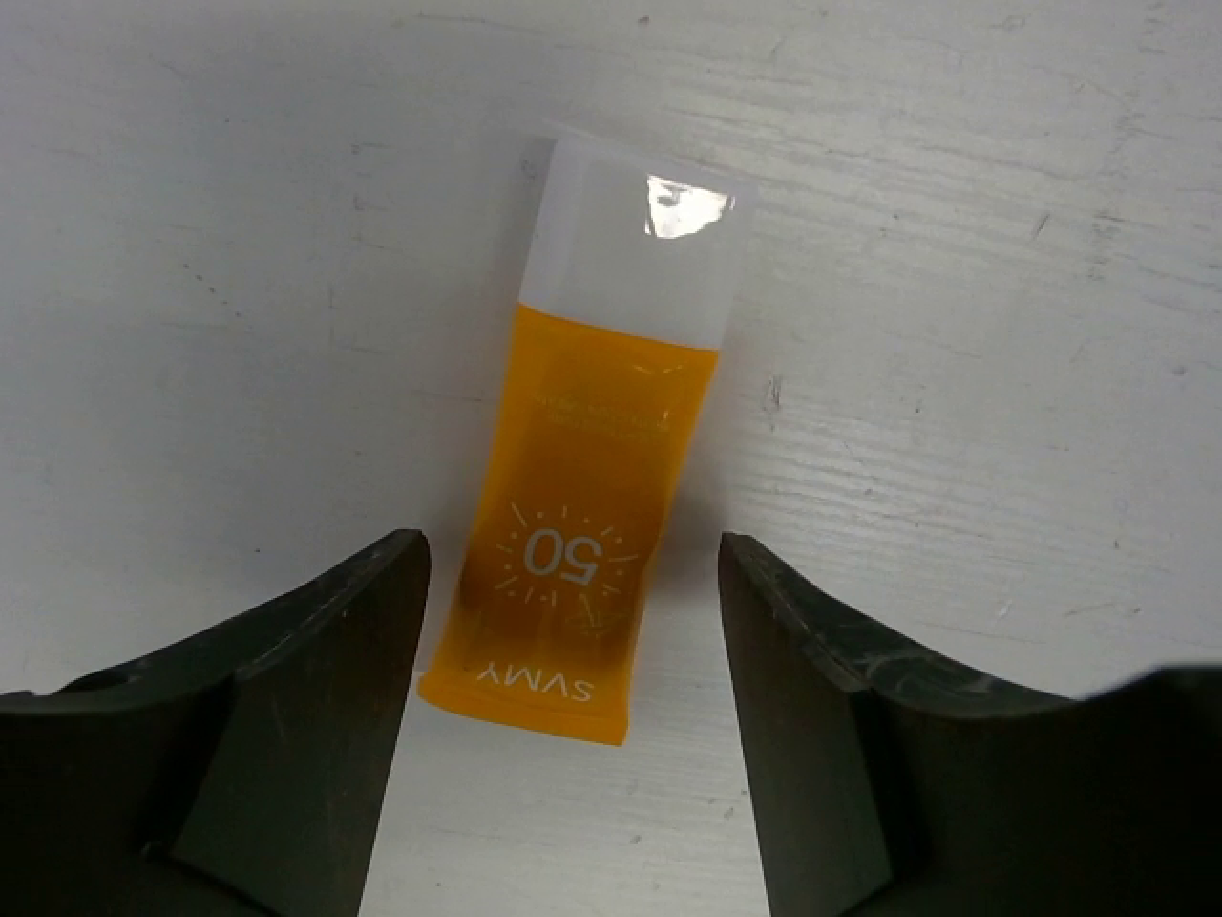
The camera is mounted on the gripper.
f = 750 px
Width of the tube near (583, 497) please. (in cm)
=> It's about 3.4cm across.
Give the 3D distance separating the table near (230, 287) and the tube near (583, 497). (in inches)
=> Around 3.0in.
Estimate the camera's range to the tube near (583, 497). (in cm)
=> Its depth is about 13.5cm.
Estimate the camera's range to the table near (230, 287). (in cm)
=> Close to 13.8cm.
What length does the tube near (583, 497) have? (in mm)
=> It comes to about 114mm.
